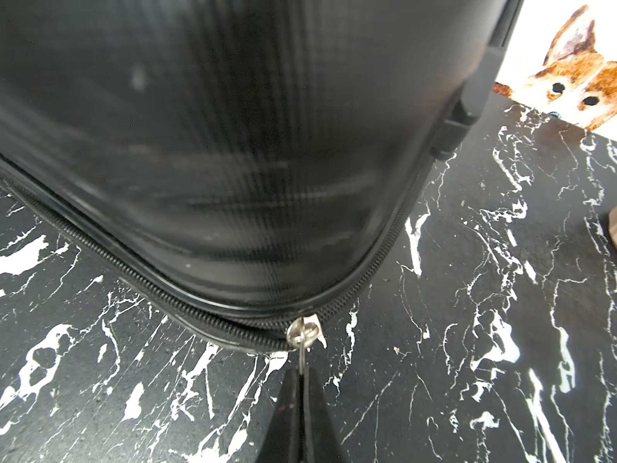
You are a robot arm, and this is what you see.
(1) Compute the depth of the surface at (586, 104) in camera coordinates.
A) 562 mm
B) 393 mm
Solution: B
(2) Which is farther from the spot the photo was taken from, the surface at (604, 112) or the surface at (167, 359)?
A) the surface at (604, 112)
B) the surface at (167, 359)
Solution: A
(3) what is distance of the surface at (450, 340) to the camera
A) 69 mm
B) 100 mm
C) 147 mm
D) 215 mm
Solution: D
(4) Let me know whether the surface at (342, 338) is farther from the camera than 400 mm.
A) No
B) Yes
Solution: A
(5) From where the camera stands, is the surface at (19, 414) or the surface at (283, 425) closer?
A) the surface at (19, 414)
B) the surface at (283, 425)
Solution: B
